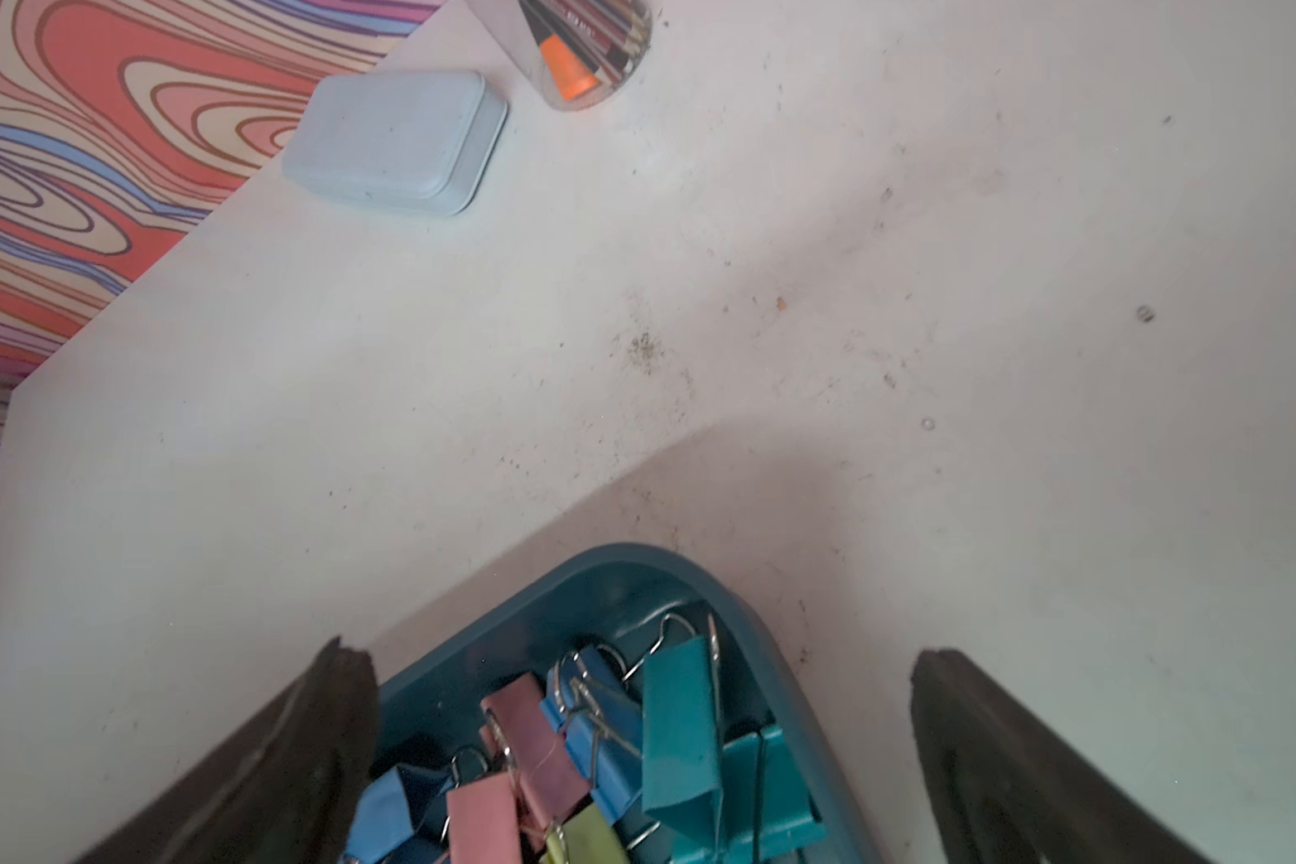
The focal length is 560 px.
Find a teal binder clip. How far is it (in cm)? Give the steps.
Position in the image: (682, 775)
Endpoints: (642, 733), (717, 731)
Size in the image = √((717 - 642)² + (733 - 731)²) = 75 px
Real size ≈ 2.5 cm
Distance = focal length · real size / size in the image = 560 · 2.5 / 75 = 18.7 cm
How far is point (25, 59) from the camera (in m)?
0.438
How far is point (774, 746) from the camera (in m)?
0.195
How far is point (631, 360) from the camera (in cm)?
28.4
